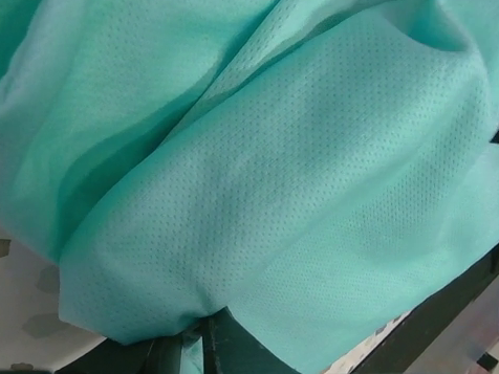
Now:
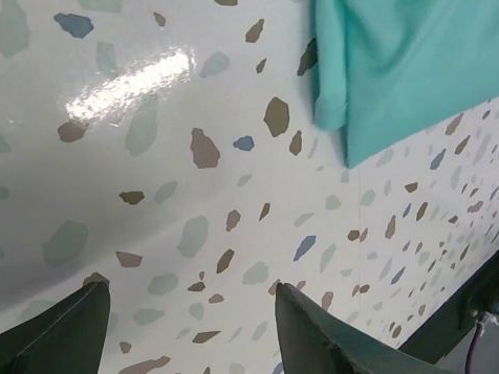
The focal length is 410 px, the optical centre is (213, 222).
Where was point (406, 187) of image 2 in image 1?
hidden
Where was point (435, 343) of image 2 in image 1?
[463, 289]
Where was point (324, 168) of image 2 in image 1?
hidden
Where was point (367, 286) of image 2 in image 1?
hidden
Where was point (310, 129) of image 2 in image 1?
hidden
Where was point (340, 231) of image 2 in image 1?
hidden
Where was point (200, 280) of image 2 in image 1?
hidden
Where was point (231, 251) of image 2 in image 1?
hidden
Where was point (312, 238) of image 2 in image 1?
hidden
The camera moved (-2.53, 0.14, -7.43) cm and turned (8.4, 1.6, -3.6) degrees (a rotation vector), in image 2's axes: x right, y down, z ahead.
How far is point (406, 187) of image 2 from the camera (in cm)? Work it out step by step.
In image 1: hidden, so can't triangulate
Depth by eye ≈ 28.5 cm
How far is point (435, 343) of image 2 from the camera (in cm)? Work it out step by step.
In image 1: (463, 289)
Lens distortion: small
Without the rotation = (463, 289) rotated by (-8.4, -1.6, 3.6) degrees = (450, 367)
Shift in y = 367 - 343 = 24 px
Pixels from centre = 367 - 222 = 145 px
Depth = (focal length · move down - pixels from centre · move ahead) / shift = (410 · 0.14 - 145 · (-7.43)) / 24 = (57.4 - (-1077.35)) / 24 = 1134.75 / 24 = 47.3 cm
